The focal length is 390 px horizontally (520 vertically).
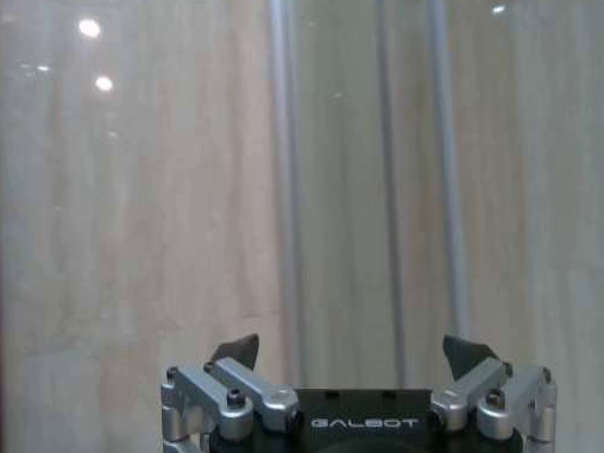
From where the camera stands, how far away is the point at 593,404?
986 millimetres

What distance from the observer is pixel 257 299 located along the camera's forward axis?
824 mm

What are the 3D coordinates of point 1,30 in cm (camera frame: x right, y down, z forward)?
(-50.4, -24.8, 68.9)

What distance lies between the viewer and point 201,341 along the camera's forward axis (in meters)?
0.78

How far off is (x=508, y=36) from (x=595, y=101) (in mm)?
307

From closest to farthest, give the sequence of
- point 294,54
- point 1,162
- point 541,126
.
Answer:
point 1,162
point 294,54
point 541,126

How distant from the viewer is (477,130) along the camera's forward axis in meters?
1.09

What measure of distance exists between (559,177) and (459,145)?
309 millimetres

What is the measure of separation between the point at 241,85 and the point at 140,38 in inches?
7.86

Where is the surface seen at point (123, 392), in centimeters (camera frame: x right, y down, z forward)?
(-32.4, 22.8, 73.5)

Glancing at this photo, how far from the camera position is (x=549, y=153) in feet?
3.56

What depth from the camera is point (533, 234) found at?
113.5 centimetres

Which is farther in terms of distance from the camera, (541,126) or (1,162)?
(541,126)

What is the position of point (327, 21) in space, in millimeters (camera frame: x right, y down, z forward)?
(62, -356, 892)

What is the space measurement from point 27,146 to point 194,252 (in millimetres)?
307

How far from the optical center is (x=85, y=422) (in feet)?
2.34

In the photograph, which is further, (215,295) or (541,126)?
(541,126)

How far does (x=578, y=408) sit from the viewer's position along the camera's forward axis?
1022 millimetres

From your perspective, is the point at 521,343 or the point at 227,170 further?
the point at 521,343

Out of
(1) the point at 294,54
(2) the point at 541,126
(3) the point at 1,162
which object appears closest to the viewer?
(3) the point at 1,162

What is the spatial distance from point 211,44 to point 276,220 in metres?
0.30

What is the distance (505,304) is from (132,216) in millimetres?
1014

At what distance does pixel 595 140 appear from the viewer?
97.5cm
